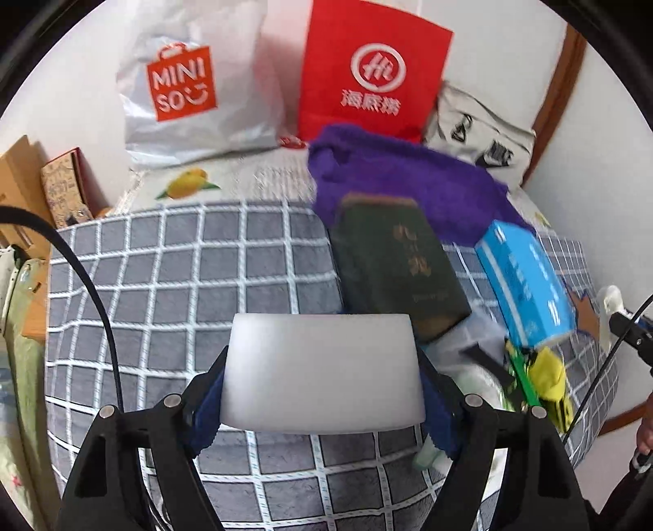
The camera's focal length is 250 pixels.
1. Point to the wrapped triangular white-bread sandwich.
I can't see the wrapped triangular white-bread sandwich here.
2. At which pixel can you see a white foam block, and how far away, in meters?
[323, 360], 0.101 metres
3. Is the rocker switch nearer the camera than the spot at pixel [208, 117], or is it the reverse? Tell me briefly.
This photo doesn't show any rocker switch.
